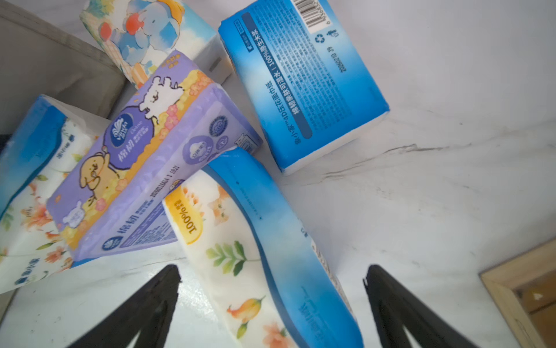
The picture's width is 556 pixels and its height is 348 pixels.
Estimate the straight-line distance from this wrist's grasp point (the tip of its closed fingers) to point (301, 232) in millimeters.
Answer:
29

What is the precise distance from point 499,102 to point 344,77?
0.176 metres

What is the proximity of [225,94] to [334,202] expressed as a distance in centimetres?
14.4

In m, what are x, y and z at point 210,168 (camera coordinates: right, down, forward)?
(-0.038, 0.001, 0.121)

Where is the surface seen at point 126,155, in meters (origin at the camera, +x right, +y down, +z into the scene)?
(-0.092, -0.007, 0.124)

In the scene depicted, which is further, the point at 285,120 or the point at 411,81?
the point at 411,81

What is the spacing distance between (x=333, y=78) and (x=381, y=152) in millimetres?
100

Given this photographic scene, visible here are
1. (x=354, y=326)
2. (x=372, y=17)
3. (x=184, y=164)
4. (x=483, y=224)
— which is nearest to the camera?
(x=354, y=326)

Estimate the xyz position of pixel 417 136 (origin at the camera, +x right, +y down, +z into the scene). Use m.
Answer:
(0.148, -0.029, 0.197)

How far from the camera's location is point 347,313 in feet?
0.334

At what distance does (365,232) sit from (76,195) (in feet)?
0.773

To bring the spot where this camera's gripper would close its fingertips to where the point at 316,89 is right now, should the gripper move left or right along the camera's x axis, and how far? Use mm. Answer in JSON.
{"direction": "right", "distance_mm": 32}

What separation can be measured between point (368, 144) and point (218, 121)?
6.13 inches

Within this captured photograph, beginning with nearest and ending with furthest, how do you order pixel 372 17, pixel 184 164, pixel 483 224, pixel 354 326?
1. pixel 354 326
2. pixel 184 164
3. pixel 483 224
4. pixel 372 17

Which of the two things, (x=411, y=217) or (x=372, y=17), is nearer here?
(x=411, y=217)

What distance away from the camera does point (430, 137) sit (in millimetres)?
195

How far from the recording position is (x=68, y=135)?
0.145 metres

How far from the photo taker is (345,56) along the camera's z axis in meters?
0.146

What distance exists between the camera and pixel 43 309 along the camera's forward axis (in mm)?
232

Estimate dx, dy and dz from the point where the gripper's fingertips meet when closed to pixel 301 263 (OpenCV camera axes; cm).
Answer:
(1.6, -0.1, 1.1)

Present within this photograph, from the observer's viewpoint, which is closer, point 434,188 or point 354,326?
point 354,326

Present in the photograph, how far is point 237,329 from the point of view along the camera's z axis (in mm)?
101

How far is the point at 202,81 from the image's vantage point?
0.119m

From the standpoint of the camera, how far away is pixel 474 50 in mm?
198

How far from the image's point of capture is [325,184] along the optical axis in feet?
0.670

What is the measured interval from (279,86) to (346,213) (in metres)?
0.133

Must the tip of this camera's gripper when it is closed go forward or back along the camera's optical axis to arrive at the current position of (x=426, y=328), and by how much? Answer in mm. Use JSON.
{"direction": "back", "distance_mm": 34}
